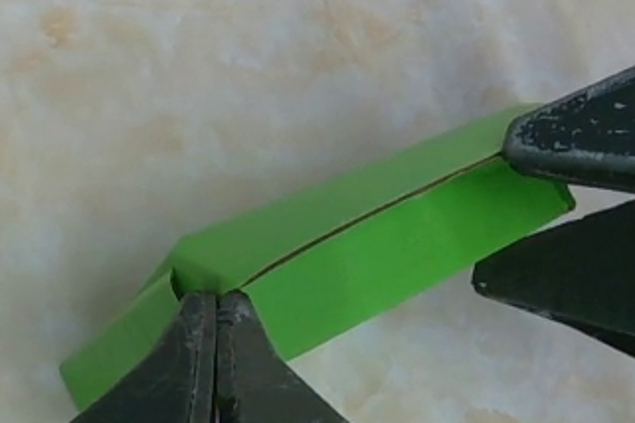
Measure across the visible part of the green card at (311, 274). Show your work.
Actual span ≈ 3.3 cm
Opposite edges: (282, 200), (335, 334)
Span in pixels = √((335 - 282)² + (334 - 200)²) = 144 px
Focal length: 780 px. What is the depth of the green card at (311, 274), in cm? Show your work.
Depth = focal length · actual span / span in pixels = 780 · 3.3 / 144 = 17.9 cm
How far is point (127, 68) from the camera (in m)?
0.26
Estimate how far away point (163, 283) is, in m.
0.16
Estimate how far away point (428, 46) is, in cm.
33.5
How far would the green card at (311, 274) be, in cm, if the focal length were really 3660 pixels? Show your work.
Depth = focal length · actual span / span in pixels = 3660 · 3.3 / 144 = 83.9 cm
